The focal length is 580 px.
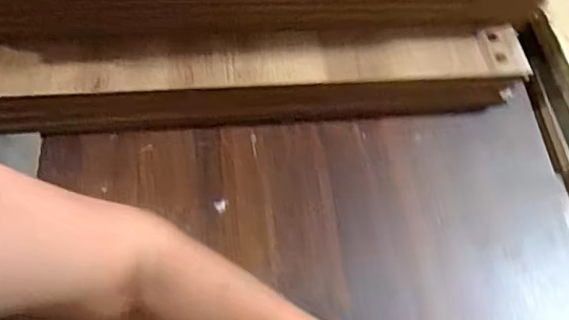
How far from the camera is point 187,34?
2.127 ft

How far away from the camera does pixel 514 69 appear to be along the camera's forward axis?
655mm

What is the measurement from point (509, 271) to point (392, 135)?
0.608ft

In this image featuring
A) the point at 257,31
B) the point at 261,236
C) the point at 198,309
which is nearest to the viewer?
the point at 198,309

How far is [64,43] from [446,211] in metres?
0.448

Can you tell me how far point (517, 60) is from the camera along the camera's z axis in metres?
0.656

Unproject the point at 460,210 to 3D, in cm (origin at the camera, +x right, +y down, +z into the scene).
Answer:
(18.4, 5.3, 62.0)

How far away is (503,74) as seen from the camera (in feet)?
2.157

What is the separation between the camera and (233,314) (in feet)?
1.418

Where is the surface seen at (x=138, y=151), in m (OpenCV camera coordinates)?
(-0.160, -0.009, 0.633)

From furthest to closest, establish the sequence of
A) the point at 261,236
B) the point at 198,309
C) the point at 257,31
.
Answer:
the point at 257,31
the point at 261,236
the point at 198,309

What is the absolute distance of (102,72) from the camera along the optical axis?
616 millimetres

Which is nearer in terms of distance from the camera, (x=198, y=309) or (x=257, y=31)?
(x=198, y=309)

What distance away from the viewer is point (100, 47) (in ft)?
2.101

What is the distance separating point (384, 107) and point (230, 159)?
0.183 metres

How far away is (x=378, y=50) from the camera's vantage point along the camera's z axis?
650 millimetres

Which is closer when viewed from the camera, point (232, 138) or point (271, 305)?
point (271, 305)

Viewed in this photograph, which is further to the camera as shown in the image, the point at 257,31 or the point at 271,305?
the point at 257,31

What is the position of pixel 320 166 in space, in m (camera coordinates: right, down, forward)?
(0.038, 0.007, 0.635)

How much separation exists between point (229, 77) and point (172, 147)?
0.101m

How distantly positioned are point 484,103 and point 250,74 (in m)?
0.275

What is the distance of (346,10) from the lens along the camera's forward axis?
0.650 metres

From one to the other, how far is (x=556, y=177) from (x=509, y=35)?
0.533 ft
